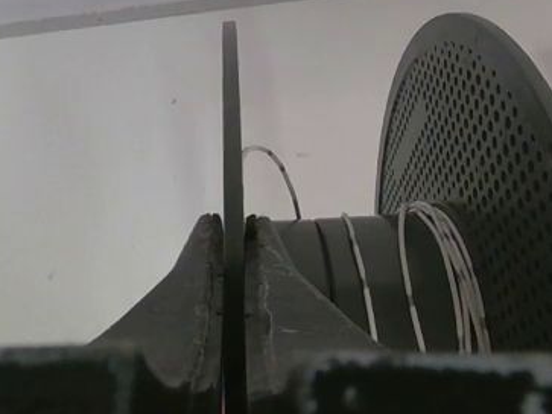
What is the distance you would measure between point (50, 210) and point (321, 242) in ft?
1.281

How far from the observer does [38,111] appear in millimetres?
567

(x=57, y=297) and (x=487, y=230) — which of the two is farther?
(x=57, y=297)

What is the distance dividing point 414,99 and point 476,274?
6.5 centimetres

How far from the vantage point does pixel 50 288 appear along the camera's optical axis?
49.2 centimetres

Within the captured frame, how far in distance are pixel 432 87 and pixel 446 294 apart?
61mm

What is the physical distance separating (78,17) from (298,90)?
0.236 m

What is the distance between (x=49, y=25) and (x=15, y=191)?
0.189 metres

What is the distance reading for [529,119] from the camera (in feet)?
0.461

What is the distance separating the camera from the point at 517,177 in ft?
0.475

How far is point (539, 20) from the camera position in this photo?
2.073ft

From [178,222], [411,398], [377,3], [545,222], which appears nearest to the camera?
[411,398]

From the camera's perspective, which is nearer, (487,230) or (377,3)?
(487,230)

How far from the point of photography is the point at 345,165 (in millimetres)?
549

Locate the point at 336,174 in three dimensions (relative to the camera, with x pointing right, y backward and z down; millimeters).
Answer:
(49, -545, -28)

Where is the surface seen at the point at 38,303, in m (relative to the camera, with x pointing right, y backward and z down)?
(-0.178, -0.487, 0.072)

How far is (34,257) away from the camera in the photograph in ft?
1.649

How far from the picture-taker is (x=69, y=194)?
1.738 ft

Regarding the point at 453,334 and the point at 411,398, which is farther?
the point at 453,334

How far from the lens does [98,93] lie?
0.578 meters

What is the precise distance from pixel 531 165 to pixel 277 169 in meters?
0.408

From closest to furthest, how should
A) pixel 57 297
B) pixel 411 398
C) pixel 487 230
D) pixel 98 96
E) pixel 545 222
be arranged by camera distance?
pixel 411 398 < pixel 545 222 < pixel 487 230 < pixel 57 297 < pixel 98 96

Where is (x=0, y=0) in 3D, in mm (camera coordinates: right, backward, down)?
(-266, -603, -199)
